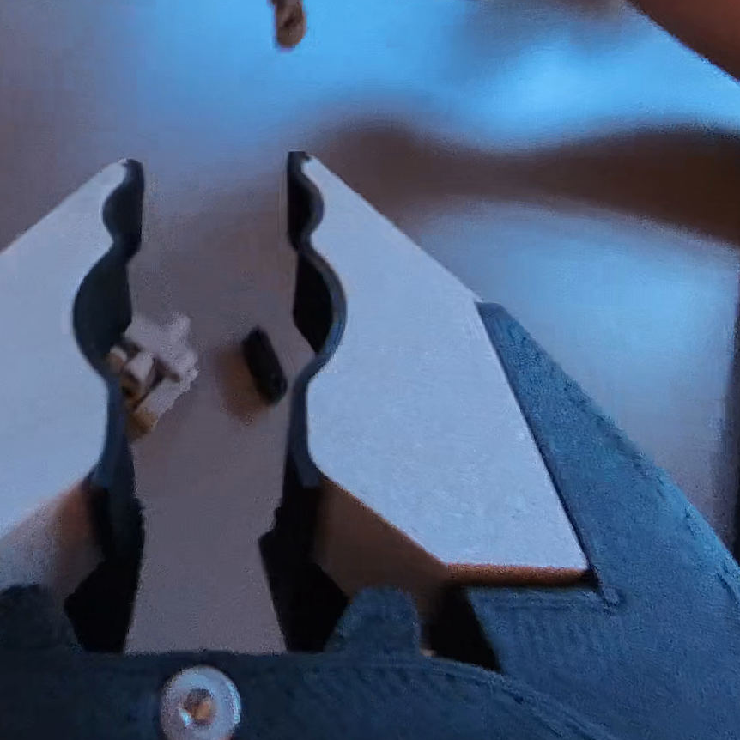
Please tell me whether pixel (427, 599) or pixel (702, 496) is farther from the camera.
Pixel (702, 496).
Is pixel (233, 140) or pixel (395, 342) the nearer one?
Pixel (395, 342).
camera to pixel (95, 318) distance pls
Around 9.3cm.
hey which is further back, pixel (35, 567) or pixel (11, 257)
Pixel (11, 257).
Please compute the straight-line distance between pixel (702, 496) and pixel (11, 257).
Around 25.4cm.
